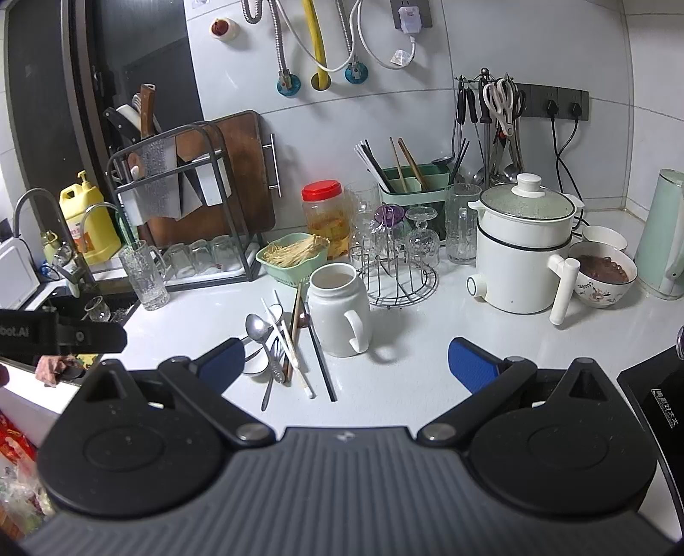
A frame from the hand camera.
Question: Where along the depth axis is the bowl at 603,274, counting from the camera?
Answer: about 43.5 cm

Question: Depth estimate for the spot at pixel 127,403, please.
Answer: about 5.4 cm

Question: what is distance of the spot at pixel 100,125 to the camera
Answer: about 76.1 cm

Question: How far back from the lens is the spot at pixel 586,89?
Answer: about 57.5 cm

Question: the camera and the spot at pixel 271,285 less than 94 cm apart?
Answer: yes

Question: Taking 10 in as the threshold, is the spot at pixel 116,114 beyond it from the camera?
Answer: yes

